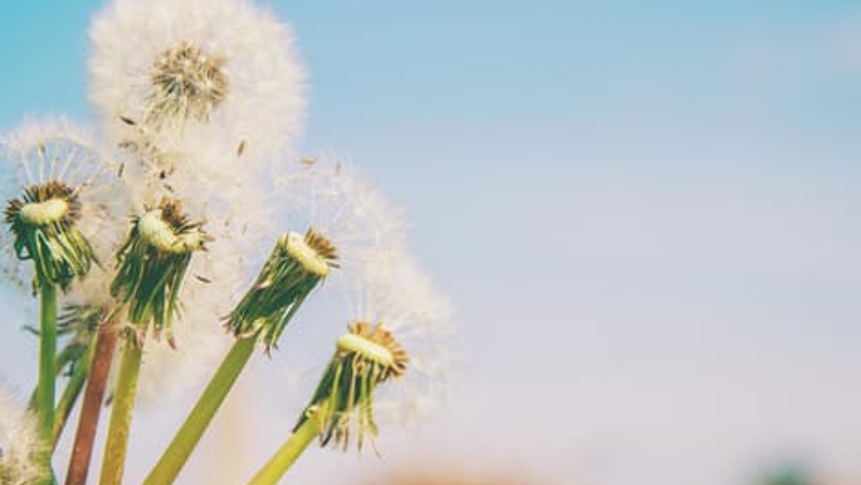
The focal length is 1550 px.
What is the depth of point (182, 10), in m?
0.327
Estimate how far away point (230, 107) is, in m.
0.318
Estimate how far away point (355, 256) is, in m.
0.305
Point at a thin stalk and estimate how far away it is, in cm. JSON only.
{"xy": [180, 447], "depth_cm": 29.2}
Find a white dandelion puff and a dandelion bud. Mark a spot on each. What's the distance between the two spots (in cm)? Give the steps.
White dandelion puff: pixel (195, 74), depth ≈ 31.6 cm
Dandelion bud: pixel (355, 383), depth ≈ 29.5 cm
Offset across the image ≈ 6.9 cm
Depth offset = 31.6 − 29.5 = 2.1 cm
Distance = √(offset across the image² + depth offset²) = √(6.9² + 2.1²) = 7.2 cm
